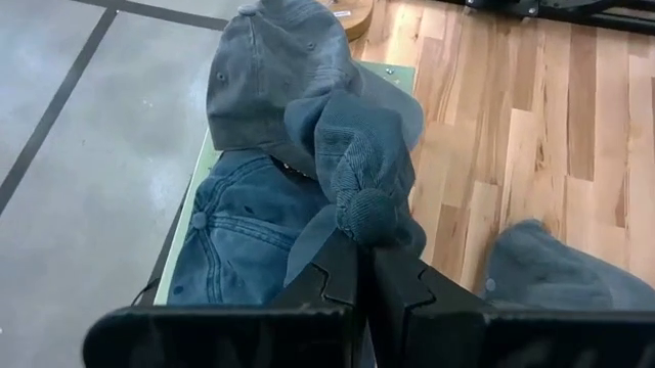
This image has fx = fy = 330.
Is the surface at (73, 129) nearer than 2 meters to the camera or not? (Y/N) Y
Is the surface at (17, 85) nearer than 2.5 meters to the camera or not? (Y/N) Y
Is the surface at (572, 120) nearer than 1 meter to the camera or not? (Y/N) Y
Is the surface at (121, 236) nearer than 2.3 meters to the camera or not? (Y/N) Y
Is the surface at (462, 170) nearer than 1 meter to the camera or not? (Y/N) Y
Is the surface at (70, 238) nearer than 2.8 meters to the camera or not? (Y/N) Y
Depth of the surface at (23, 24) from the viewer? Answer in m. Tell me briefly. About 1.75 meters.
